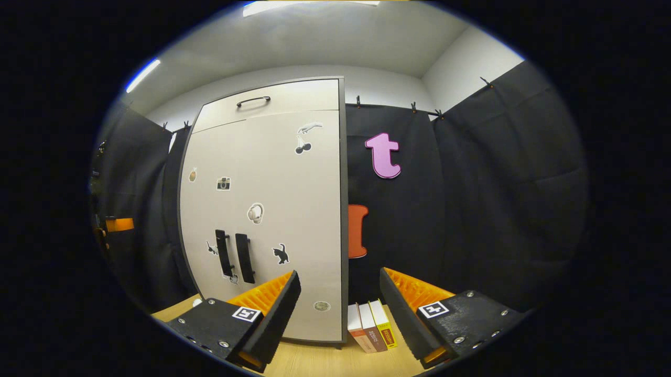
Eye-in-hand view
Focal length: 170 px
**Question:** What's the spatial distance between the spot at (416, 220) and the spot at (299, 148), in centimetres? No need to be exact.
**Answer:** approx. 72 cm

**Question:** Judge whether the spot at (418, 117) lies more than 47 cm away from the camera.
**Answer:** yep

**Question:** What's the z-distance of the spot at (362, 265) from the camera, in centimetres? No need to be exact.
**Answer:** approx. 77 cm

